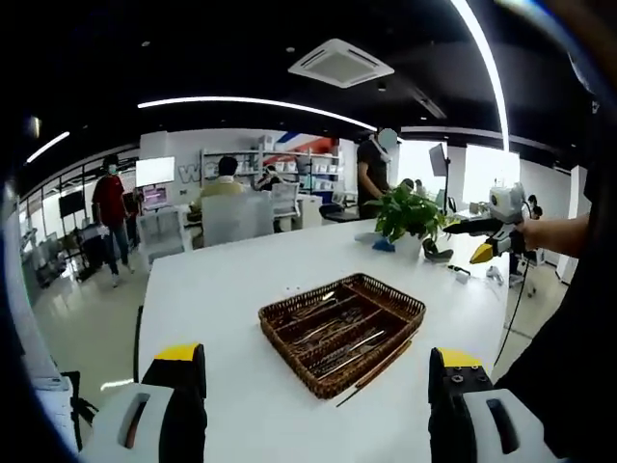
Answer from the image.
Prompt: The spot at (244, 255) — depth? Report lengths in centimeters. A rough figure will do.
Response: Roughly 87 cm from the viewpoint.

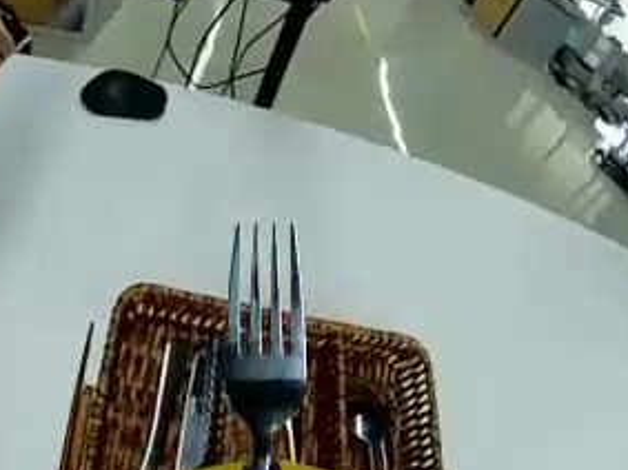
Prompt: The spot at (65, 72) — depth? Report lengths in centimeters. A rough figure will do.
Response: Roughly 50 cm from the viewpoint.

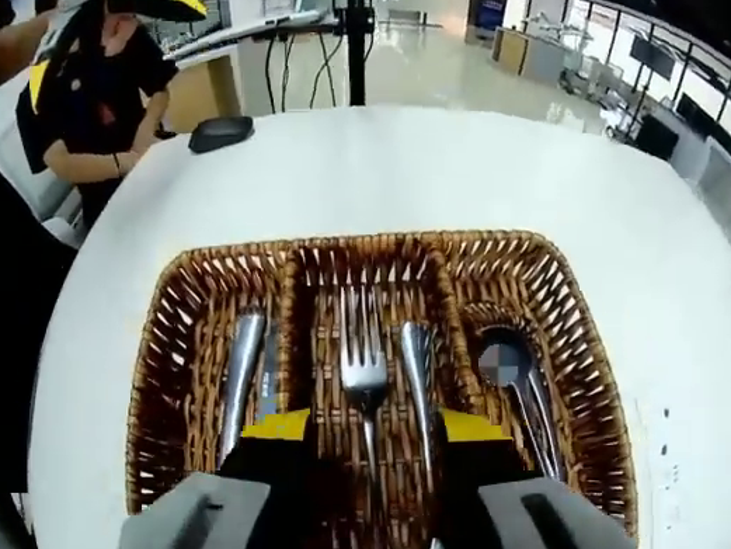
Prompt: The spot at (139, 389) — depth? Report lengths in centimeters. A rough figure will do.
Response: Roughly 11 cm from the viewpoint.

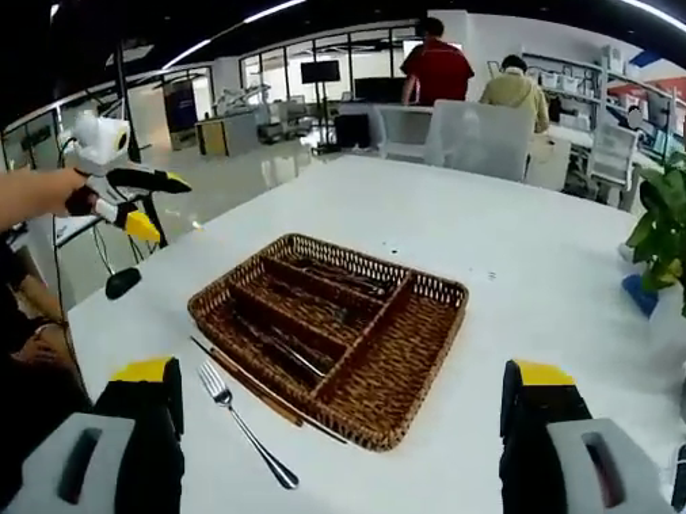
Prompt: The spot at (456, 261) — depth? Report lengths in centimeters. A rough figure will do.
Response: Roughly 56 cm from the viewpoint.

